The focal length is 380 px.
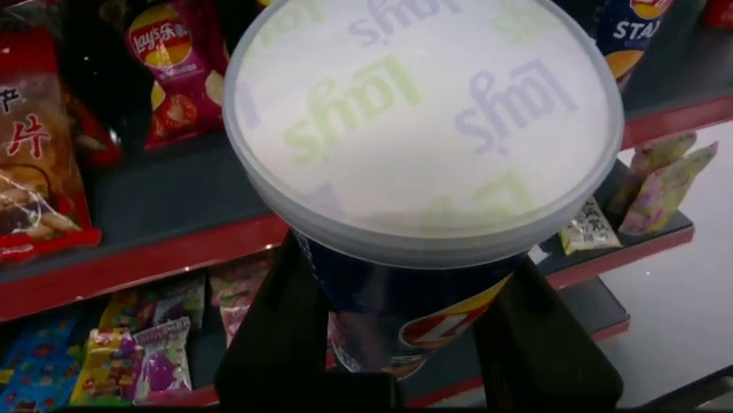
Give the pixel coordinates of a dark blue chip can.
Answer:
(425, 293)

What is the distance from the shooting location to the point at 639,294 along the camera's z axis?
1.30 m

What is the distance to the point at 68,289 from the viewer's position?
0.39m

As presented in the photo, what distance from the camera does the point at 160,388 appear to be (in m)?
0.67

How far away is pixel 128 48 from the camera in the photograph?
461 mm

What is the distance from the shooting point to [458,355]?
1.09 meters

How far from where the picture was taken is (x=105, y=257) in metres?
0.39

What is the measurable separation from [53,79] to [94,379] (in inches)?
21.53

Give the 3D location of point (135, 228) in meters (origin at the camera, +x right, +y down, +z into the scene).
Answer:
(-0.253, 0.014, 0.405)

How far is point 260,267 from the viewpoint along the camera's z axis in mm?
807

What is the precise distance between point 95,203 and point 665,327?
1.57 metres

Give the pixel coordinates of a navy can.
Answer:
(424,115)

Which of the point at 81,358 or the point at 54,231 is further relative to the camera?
the point at 81,358

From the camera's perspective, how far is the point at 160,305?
786 millimetres

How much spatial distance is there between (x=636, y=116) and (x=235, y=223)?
0.51 meters

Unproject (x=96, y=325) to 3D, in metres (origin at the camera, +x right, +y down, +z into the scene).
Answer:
(-0.558, 0.224, 0.763)

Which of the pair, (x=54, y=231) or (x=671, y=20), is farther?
(x=671, y=20)

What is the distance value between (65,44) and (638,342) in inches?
62.33

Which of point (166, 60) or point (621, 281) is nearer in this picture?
point (166, 60)
